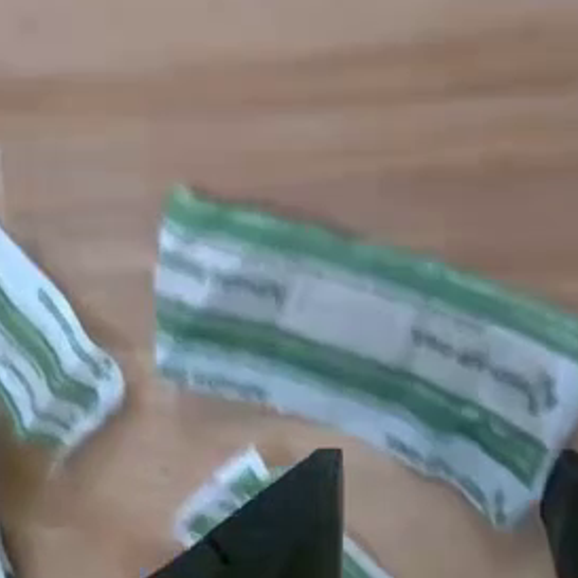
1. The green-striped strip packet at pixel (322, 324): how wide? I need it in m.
It measures about 0.032 meters.
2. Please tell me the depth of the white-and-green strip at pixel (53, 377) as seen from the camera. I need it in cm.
About 13.9 centimeters.
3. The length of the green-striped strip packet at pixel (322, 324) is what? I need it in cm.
Roughly 7.8 centimeters at its longest.
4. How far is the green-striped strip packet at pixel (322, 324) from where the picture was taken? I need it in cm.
The camera is 11.5 centimeters from the green-striped strip packet at pixel (322, 324).
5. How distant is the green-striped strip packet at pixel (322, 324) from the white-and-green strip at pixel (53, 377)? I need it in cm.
approx 6.3 centimeters
